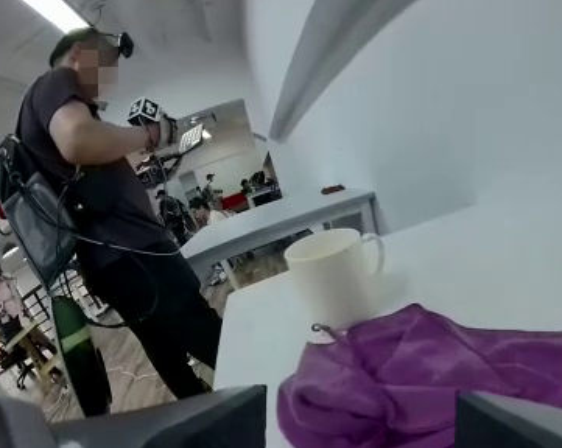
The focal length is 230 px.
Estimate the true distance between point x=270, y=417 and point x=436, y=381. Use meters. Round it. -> about 0.14 meters
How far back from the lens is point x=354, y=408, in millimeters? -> about 114 millimeters
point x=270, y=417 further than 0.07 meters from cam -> yes
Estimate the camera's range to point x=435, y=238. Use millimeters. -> about 364 millimeters
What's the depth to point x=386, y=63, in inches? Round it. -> about 25 inches
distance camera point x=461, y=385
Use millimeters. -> about 104 millimeters
